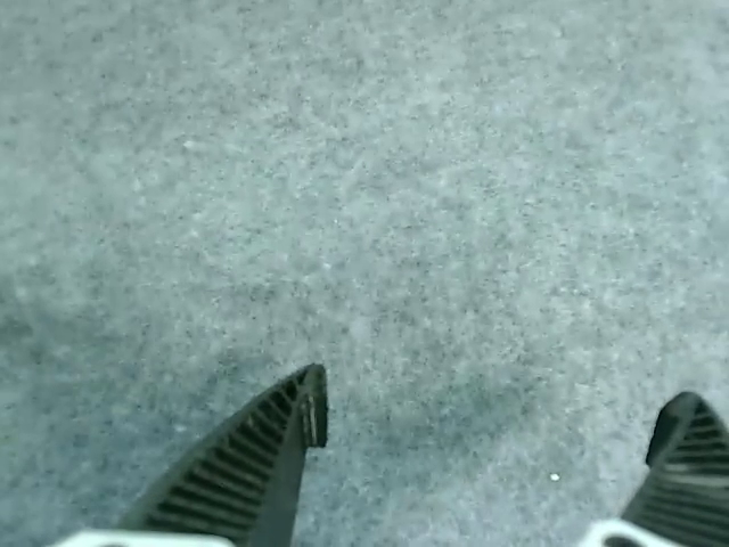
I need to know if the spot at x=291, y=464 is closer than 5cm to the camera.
no

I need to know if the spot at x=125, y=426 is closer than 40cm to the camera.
yes

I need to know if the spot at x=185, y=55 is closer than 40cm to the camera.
yes

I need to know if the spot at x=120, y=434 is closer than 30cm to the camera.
yes

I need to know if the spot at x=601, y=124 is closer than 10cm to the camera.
no

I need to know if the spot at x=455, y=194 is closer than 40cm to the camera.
yes

